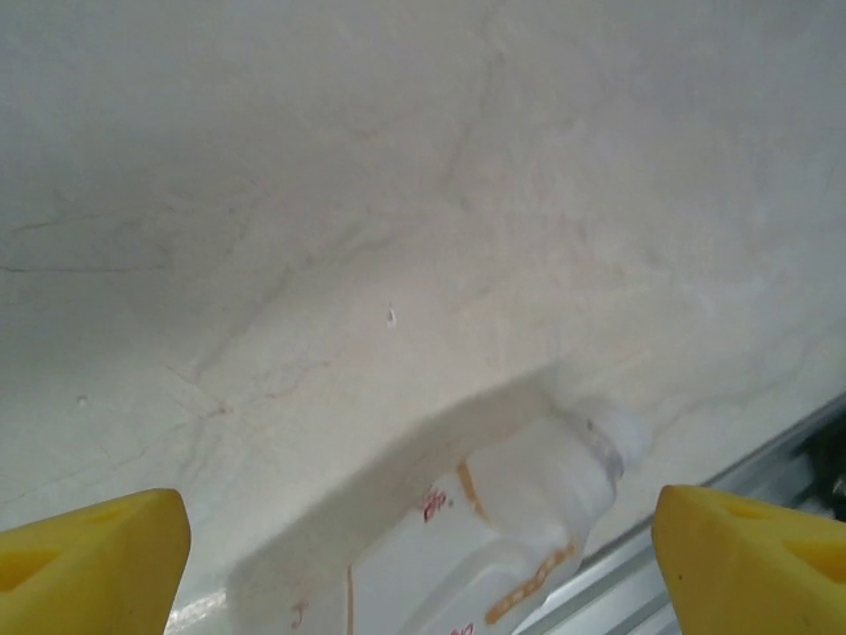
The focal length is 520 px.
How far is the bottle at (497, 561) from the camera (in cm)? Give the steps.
Real span ≈ 6.2 cm
Edges: (431, 489), (537, 605)
Span in the image = √((537 - 431)² + (605 - 489)²) = 157 px
Distance from the camera = focal length × real span / span in the image = 520 × 6.2 / 157 = 20.5 cm
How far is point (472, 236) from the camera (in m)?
0.275
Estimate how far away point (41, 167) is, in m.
0.208
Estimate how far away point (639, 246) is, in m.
0.315
